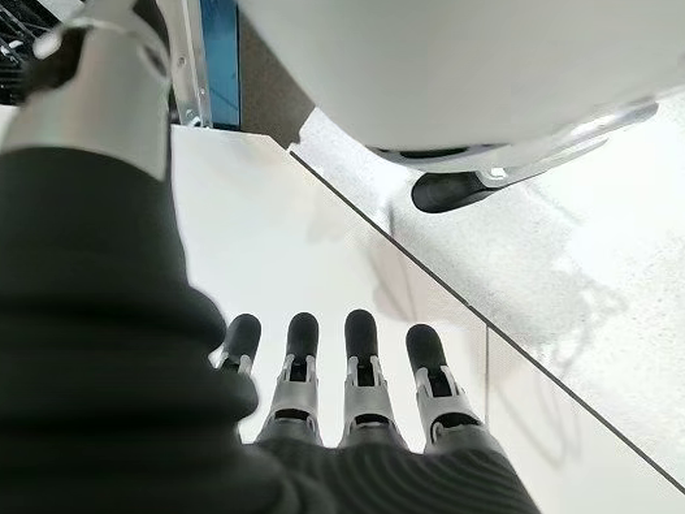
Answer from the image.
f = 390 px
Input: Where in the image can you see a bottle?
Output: Not in frame.
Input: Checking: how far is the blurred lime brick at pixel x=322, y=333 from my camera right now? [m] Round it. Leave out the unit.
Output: No blurred lime brick visible.
Input: Does this frame include the pale floor?
Output: Yes.
